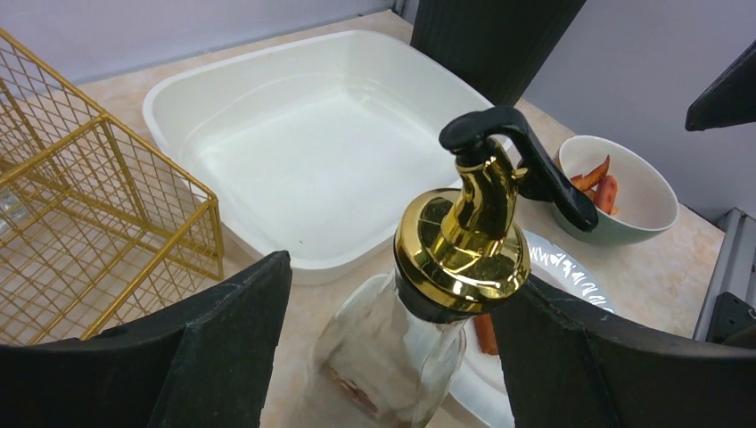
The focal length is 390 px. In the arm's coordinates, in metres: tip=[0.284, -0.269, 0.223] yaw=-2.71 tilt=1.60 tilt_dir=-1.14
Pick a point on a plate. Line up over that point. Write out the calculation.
Plate: at (479, 390)
Spot straight below the gripper: (330, 410)
Offset right in the image ~ 0.114 m
Offset up in the image ~ 0.013 m
Image right, in the arm's axes = (cos(yaw), sin(yaw)) = (cos(-2.71), sin(-2.71)) = (-0.908, -0.418)
Image up, in the arm's axes = (-sin(yaw), cos(yaw)) = (0.418, -0.908)
Move = offset right * image right + offset up * image up = 0.114 * (-0.908, -0.418) + 0.013 * (0.418, -0.908) = (-0.098, -0.059) m
Target = tip + move = (0.284, -0.269) + (-0.098, -0.059) = (0.186, -0.328) m
Distance to move = sqrt((-0.098)**2 + (-0.059)**2) = 0.114 m
Lined up to begin with (within 0.02 m)? 0.114 >= 0.02, so no
